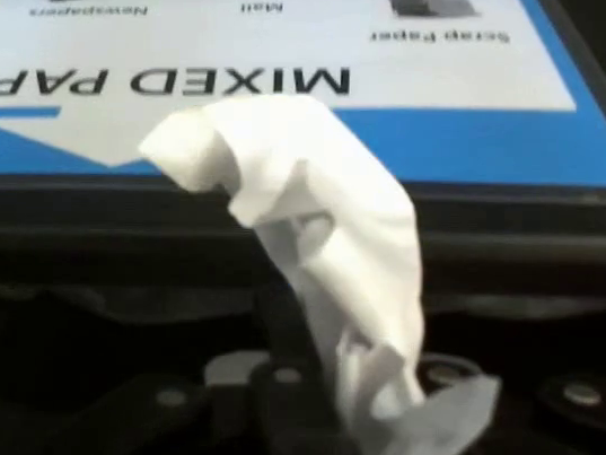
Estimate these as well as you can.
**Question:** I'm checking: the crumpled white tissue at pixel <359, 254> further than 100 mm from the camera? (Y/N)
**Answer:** Y.

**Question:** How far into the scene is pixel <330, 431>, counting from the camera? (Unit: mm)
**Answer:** About 108 mm.

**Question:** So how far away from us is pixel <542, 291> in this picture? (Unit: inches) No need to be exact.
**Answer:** About 9 in.

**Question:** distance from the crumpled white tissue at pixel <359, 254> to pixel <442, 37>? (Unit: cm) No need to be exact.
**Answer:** About 18 cm.

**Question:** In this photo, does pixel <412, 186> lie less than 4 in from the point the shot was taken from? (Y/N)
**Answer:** N.

